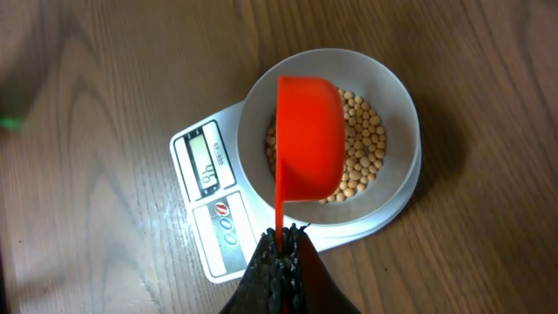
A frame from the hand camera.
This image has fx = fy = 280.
When you look at this photo, can you tell me which of the two, the point at column 107, row 41 or the point at column 465, row 23, is positioned farther away from the camera that took it? Reply in plain English. The farther one is the point at column 107, row 41.
From the point at column 86, row 196, how far is the point at column 63, row 187? Report lengths in centimeters. Reply in plain English. My estimate is 3.8 cm.
Of the point at column 248, row 296 and the point at column 86, row 196, which one is farther from the camera? Reply in plain English. It would be the point at column 86, row 196.
Does the gap between the lens and the point at column 98, row 125 exceed 80 cm? Yes or no? no
distance from camera to the point at column 527, row 144? Report lengths in centimeters. Reply in plain English. Depth: 22.9 cm.
What is the true 3D distance from the point at column 248, row 296 to the point at column 98, row 125? Report lengths in centimeters. Reply in plain English. Somewhere around 34.9 cm.
